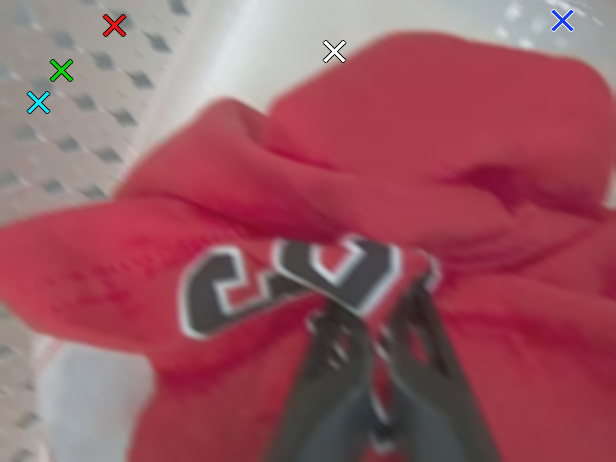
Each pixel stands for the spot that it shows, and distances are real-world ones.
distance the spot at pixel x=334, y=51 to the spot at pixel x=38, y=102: 0.087 m.
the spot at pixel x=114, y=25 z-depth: 0.175 m.
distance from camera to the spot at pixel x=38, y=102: 0.166 m.
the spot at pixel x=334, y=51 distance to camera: 0.192 m.
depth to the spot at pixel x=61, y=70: 0.168 m.
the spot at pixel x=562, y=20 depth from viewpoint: 0.177 m.
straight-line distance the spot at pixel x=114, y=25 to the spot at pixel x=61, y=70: 0.020 m.
